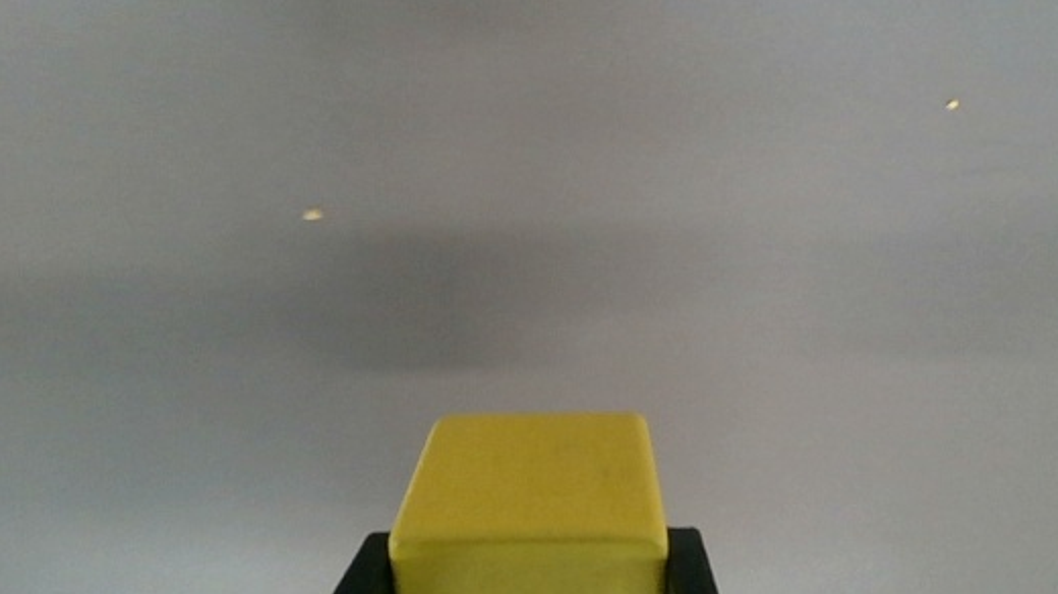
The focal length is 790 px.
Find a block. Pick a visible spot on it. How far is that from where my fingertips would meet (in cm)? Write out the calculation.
Where the fingertips would meet: at (533, 566), depth ≈ 16.4 cm
Block: at (527, 540), depth ≈ 13.5 cm
Forward = object depth − fingertip depth = 13.5 − 16.4 = -2.9 cm
Right of the fingertips ≈ 0.1 cm
Down from the fingertips ≈ -1.5 cm
Total distance = √(forward² + right² + down²) = √((-2.9)² + 0.1² + (-1.5)²) = 3.3 cm
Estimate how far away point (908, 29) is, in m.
0.268
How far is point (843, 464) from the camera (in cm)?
35.0
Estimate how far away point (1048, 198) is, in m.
0.290
